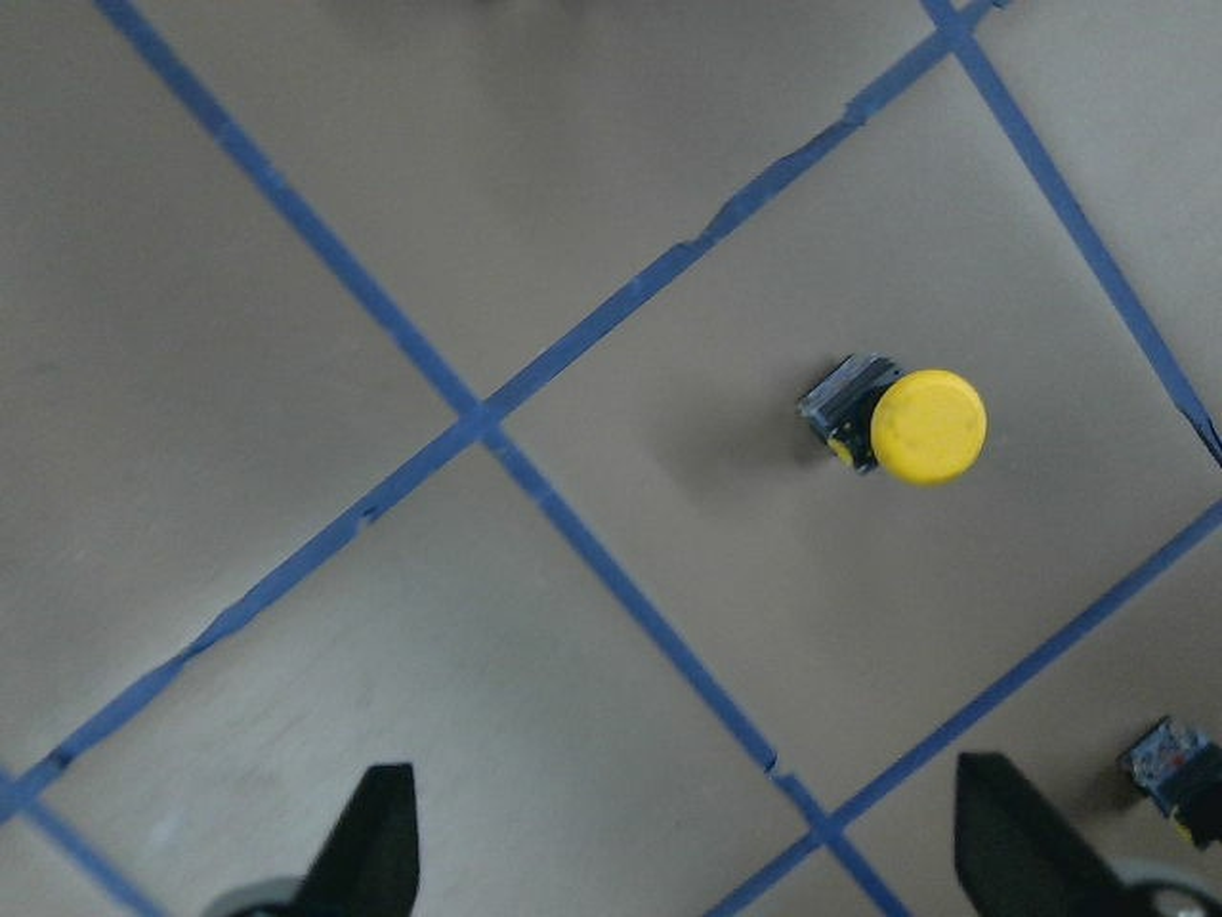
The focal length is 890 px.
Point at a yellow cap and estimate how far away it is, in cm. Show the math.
Pixel: (927, 425)
Opposite edges: (871, 426), (986, 426)
Apparent size = 986 - 871 = 115 px
Real size: about 3.5 cm
Distance = focal length * real size / apparent size = 890 * 3.5 / 115 = 27.1 cm
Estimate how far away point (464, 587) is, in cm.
35.6
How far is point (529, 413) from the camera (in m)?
0.347
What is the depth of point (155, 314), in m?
0.322
